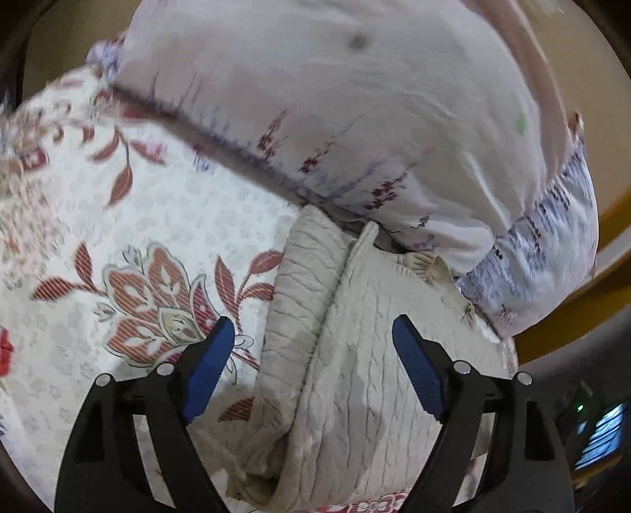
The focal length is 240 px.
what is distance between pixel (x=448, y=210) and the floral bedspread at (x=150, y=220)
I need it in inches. Somewhere around 9.7 inches.
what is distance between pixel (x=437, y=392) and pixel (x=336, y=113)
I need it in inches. Somewhere around 6.4 inches.
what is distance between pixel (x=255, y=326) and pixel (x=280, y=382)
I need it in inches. Somewhere around 1.5 inches.
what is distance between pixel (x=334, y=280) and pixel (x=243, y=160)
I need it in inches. Somewhere around 5.1 inches.
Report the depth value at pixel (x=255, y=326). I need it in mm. Pixel (x=255, y=326) sits about 139 millimetres away.
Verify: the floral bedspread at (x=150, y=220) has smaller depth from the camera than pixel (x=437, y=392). No.
